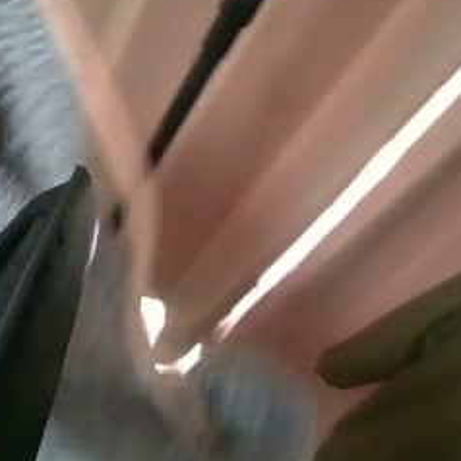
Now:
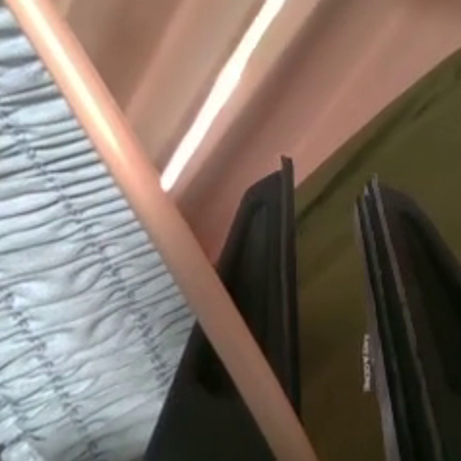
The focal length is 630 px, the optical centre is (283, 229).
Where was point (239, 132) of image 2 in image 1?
[385, 218]
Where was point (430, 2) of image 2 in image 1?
out of view
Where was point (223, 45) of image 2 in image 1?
[385, 130]
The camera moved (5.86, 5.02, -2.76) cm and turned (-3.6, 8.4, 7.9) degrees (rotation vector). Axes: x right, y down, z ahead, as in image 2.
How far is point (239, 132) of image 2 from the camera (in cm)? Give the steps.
Match in image 1: (385, 218)
Lens distortion: small
With the camera's turn undone = (385, 218) rotated by (3.6, -8.4, -7.9) degrees = (287, 171)
Disparity in x = 287 − 239 = 48 px
Pixels from centre = 287 − 283 = 4 px
Depth = (focal length × move right − pixels from centre × move ahead) ÷ disparity = (630 × 5.86 − 4 × (-2.76)) ÷ 48 = (3691.8 − (-11.04)) ÷ 48 = 3702.84 ÷ 48 = 77.1 cm
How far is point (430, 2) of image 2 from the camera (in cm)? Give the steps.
Match in image 1: out of view, so can't triangulate
Depth by eye ≈ 58.9 cm
